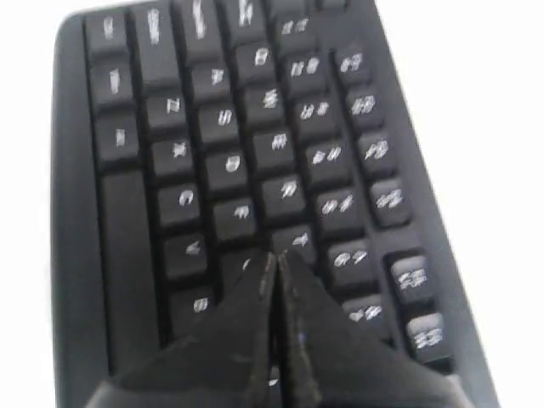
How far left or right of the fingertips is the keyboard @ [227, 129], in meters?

Left by 0.017 m

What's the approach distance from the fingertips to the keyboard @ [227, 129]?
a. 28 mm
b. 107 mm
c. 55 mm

c. 55 mm

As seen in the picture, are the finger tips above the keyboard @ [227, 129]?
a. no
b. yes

a. no

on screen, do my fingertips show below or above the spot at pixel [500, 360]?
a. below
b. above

b. above

